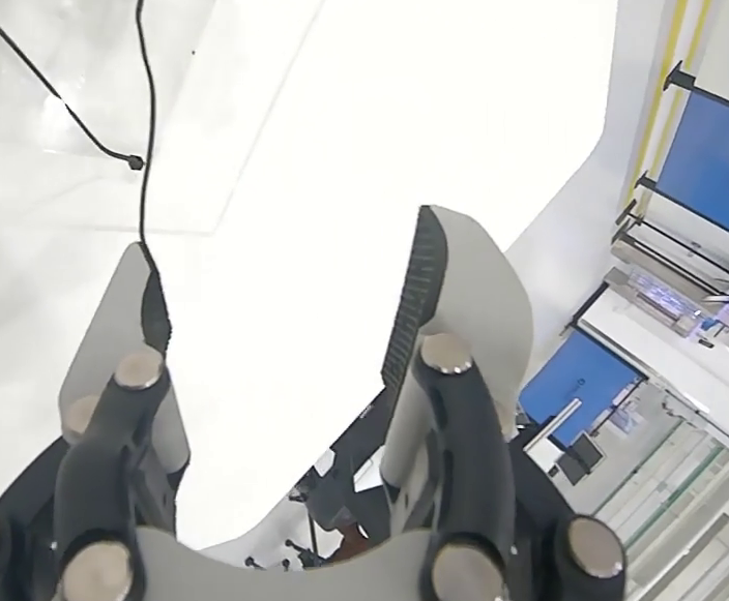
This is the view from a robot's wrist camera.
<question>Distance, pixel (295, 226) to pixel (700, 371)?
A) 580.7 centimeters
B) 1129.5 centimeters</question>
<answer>A</answer>
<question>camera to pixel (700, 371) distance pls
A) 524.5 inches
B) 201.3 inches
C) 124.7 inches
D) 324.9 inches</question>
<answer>B</answer>
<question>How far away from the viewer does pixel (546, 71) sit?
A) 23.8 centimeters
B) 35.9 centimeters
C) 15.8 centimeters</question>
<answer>B</answer>
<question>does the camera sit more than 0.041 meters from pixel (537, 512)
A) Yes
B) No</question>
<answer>A</answer>
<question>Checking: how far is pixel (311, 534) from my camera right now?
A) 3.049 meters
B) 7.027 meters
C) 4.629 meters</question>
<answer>A</answer>
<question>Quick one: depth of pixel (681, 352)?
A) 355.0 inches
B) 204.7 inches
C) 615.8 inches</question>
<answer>B</answer>
